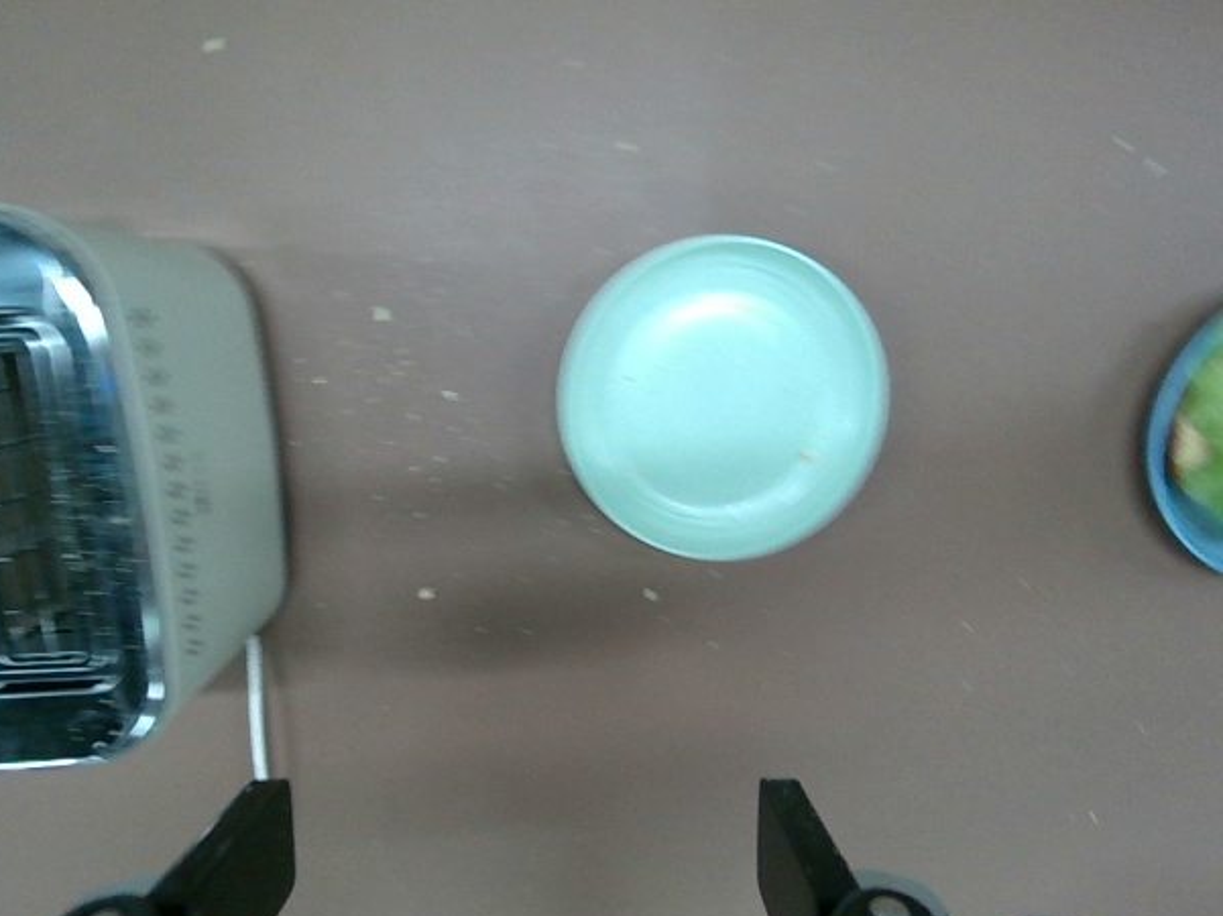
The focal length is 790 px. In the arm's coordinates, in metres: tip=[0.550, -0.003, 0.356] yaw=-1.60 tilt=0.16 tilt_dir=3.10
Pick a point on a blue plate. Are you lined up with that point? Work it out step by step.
Blue plate: pixel (723, 381)
Spot straight below the gripper: (563, 458)
Error right in the picture ≈ 0.103 m
Error up in the picture ≈ 0.048 m
Picture right, in the arm's axes = (cos(yaw), sin(yaw)) = (cos(-1.60), sin(-1.60)) = (-0.029, -1.000)
Picture up, in the arm's axes = (-sin(yaw), cos(yaw)) = (1.000, -0.029)
Move = error right × picture right + error up × picture up = 0.103 × (-0.029, -1.000) + 0.048 × (1.000, -0.029) = (0.045, -0.104) m
New position = tip + move = (0.550, -0.003) + (0.045, -0.104) = (0.595, -0.107) m
Length of the move = √(0.045² + (-0.104)²) = 0.113 m
Lined up (within 0.02 m)? 0.113 ≥ 0.02, so no
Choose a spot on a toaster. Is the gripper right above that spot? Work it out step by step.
Toaster: pixel (98, 446)
Spot straight below the gripper: (563, 458)
Error right in the picture ≈ -0.188 m
Error up in the picture ≈ 0.045 m
Picture right, in the arm's axes = (cos(yaw), sin(yaw)) = (cos(-1.60), sin(-1.60)) = (-0.029, -1.000)
Picture up, in the arm's axes = (-sin(yaw), cos(yaw)) = (1.000, -0.029)
Move = error right × picture right + error up × picture up = -0.188 × (-0.029, -1.000) + 0.045 × (1.000, -0.029) = (0.050, 0.187) m
New position = tip + move = (0.550, -0.003) + (0.050, 0.187) = (0.600, 0.184) m
Length of the move = √(0.050² + 0.187²) = 0.194 m
Lined up (within 0.02 m)? 0.194 ≥ 0.02, so no
